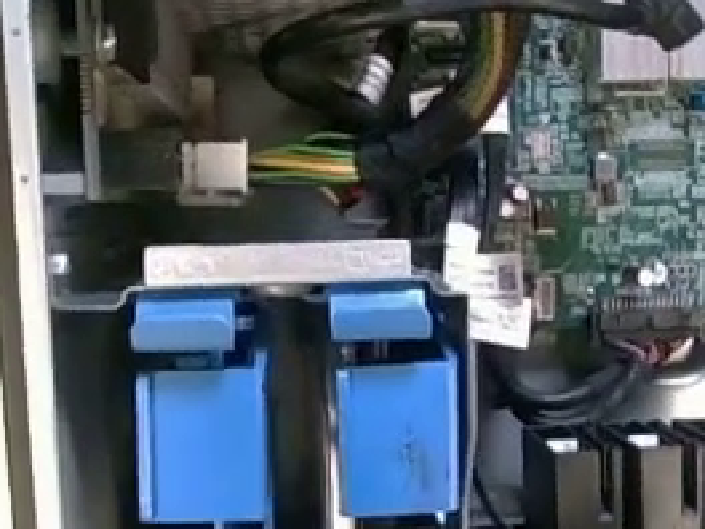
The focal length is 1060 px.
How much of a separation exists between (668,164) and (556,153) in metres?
0.035

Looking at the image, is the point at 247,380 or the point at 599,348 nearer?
the point at 247,380

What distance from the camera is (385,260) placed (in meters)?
0.177

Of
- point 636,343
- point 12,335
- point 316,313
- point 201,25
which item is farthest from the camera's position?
point 636,343

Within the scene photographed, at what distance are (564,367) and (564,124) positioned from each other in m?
0.074

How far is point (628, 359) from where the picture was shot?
31.7cm

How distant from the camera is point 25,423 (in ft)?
0.527

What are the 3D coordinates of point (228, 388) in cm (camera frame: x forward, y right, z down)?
(17.7, -2.1, 2.1)

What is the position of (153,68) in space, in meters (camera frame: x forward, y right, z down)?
(0.205, -0.038, -0.037)

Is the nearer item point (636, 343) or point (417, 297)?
point (417, 297)

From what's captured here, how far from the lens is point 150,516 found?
0.575ft

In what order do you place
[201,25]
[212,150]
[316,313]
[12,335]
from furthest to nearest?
[201,25] → [212,150] → [316,313] → [12,335]

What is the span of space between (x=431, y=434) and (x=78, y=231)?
0.223 ft

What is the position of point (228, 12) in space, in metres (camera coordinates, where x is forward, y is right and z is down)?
(0.244, -0.028, -0.057)

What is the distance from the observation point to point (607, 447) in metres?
0.253

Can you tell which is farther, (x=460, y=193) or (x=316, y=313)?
(x=460, y=193)

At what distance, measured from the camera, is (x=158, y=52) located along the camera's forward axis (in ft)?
0.683

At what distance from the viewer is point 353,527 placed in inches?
7.28

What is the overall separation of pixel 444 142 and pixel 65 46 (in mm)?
96

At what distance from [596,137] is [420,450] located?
16.9 cm

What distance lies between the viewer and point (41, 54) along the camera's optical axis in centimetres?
16.4

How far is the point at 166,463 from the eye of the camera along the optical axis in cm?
17.6

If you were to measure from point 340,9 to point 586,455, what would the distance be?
4.63 inches
